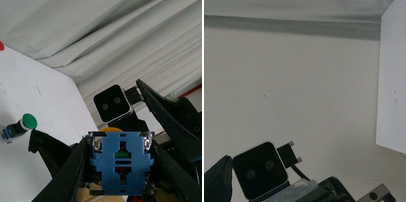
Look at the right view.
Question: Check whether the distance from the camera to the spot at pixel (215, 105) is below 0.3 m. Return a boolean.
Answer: False

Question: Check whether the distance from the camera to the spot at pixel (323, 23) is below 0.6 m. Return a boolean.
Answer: False

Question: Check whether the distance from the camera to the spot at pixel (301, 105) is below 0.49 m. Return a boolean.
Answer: False

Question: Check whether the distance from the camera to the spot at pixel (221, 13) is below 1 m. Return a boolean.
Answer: True

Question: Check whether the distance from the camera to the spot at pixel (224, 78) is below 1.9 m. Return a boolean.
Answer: True

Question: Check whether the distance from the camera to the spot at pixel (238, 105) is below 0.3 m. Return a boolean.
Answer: False

